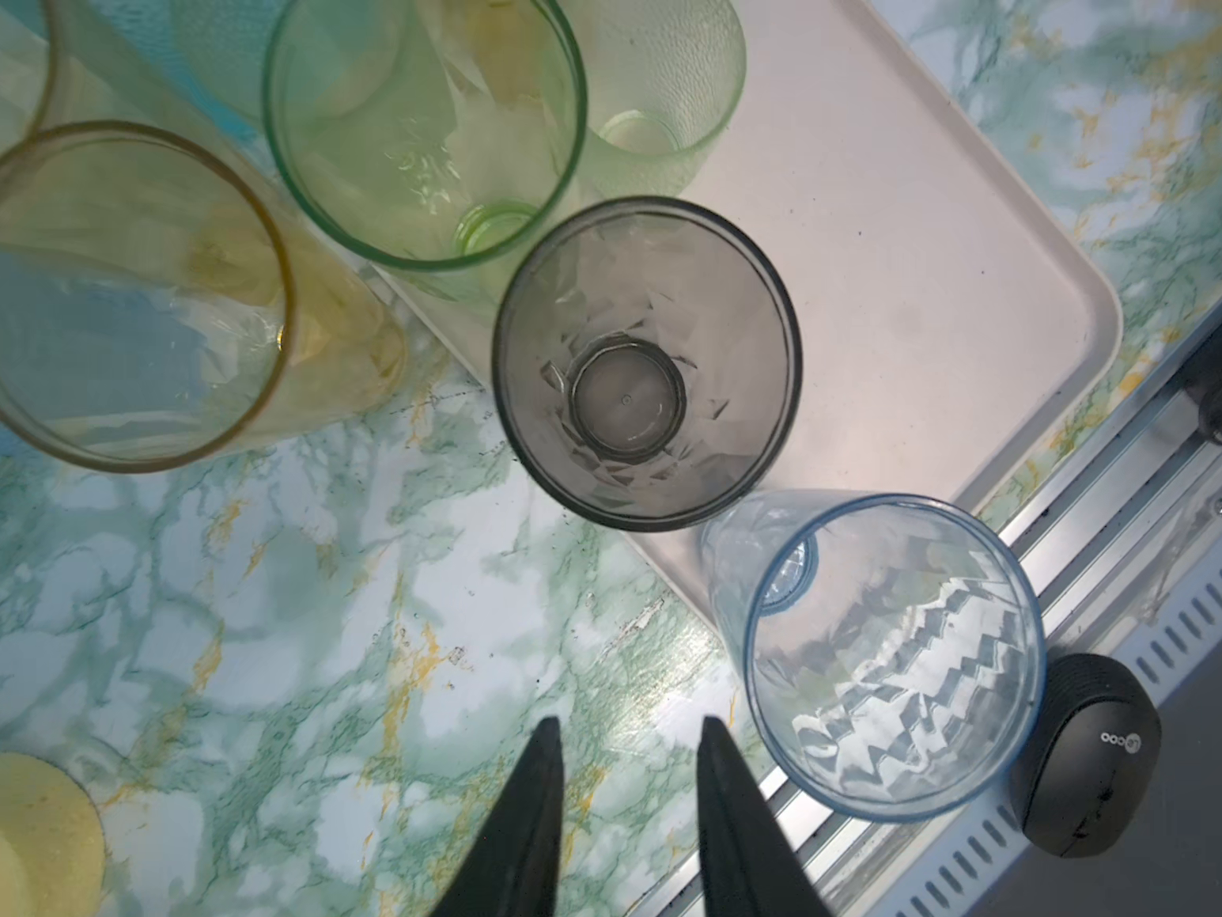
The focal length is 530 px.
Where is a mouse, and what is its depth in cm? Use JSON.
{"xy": [1080, 773], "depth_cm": 26.2}
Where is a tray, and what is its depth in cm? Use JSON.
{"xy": [959, 311], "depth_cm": 28.7}
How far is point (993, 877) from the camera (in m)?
0.29
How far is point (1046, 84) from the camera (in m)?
0.29
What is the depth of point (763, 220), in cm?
28.3
